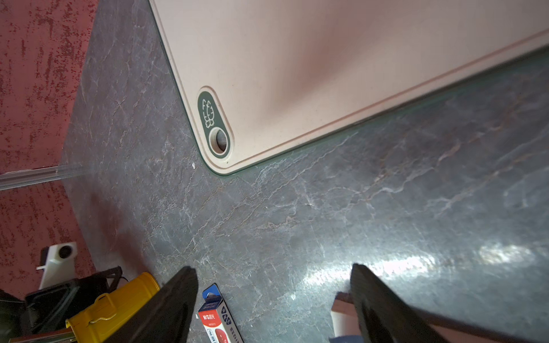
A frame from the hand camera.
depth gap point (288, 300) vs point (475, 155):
97 mm
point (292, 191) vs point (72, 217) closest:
Point (292, 191)
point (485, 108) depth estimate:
101 mm
